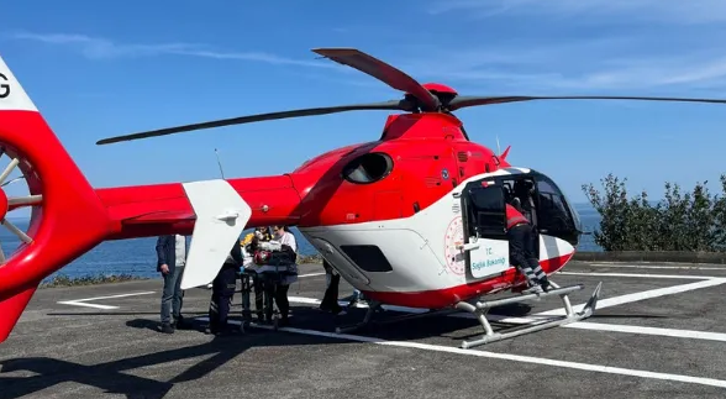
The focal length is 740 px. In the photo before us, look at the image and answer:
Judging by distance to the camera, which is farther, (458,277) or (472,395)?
(458,277)

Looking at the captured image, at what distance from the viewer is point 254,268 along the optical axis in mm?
12095

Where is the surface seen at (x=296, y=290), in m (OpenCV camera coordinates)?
(-1.55, 2.14, 17.43)

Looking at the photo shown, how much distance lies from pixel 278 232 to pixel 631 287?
8.00m

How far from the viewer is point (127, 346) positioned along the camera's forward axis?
10729 millimetres

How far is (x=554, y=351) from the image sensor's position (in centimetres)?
940

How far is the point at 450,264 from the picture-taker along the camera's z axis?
10.0m

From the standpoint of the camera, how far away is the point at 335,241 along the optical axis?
32.9 feet

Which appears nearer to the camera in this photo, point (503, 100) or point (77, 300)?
point (503, 100)

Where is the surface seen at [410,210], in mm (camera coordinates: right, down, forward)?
(631, 146, 9824)

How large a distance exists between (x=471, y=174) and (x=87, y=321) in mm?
7473

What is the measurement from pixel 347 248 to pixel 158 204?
2.83 meters

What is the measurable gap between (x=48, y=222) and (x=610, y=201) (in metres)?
23.5

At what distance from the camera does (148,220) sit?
312 inches

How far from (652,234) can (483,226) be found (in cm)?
1821

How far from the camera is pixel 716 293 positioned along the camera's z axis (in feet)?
47.1

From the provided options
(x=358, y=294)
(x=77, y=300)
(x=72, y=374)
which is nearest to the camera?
(x=72, y=374)

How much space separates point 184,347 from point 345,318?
10.3 feet

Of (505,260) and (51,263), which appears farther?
(505,260)

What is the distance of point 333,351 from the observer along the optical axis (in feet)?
32.6

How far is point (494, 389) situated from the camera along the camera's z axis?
7.65 meters

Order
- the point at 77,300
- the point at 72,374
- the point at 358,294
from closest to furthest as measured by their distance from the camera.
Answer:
the point at 72,374 → the point at 358,294 → the point at 77,300

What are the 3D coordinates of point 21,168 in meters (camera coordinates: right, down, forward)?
(-3.29, -0.30, 7.10)
